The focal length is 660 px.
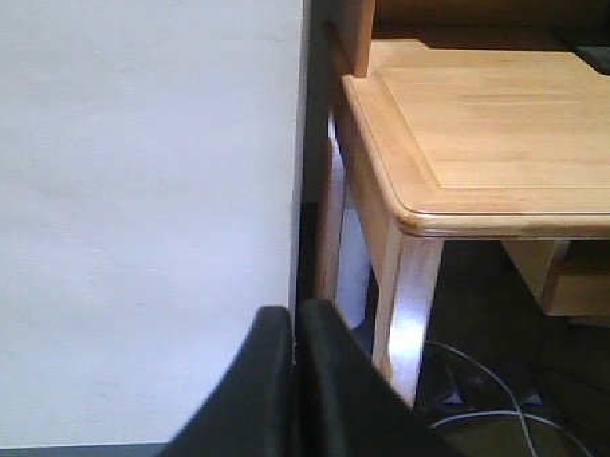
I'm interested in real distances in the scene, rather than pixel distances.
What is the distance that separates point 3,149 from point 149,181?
0.568ft

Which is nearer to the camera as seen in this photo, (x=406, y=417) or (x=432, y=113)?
(x=406, y=417)

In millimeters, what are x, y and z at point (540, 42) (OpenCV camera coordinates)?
(329, -260, 917)

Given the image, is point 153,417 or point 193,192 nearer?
point 193,192

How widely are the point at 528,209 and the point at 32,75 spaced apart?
1.787 feet

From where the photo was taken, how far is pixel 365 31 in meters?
0.747

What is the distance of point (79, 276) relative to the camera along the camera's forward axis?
0.895 m

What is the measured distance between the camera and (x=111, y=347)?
97.2cm

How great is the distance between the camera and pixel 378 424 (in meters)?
0.081

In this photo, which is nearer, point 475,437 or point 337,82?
point 337,82

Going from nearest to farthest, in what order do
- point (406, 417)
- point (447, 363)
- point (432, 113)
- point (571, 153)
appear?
point (406, 417), point (571, 153), point (432, 113), point (447, 363)

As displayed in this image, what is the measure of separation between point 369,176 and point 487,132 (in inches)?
5.13

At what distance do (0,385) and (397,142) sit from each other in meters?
0.718

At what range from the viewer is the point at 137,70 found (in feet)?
2.425

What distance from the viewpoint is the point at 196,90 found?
2.488 ft

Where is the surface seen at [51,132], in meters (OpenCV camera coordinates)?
(-0.299, -0.114, 0.772)

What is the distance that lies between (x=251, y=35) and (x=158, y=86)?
0.123 meters

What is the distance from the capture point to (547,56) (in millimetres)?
868

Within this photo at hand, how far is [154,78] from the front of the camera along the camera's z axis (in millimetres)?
746

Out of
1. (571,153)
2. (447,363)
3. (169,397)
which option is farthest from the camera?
(447,363)

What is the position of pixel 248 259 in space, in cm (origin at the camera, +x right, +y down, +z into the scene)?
(-7.7, 4.2, 90.4)

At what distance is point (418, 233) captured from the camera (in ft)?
1.773

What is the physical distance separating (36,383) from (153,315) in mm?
218
